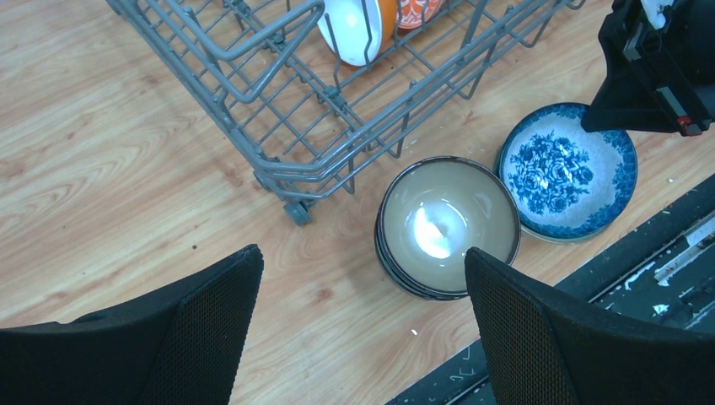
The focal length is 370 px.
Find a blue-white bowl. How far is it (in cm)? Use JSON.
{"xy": [567, 168], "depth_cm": 33.8}
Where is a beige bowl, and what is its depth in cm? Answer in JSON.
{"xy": [448, 208], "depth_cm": 33.4}
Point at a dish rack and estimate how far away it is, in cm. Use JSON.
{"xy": [296, 105], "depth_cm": 39.7}
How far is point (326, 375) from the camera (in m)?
0.341
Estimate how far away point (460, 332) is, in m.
0.352
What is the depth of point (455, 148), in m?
0.418
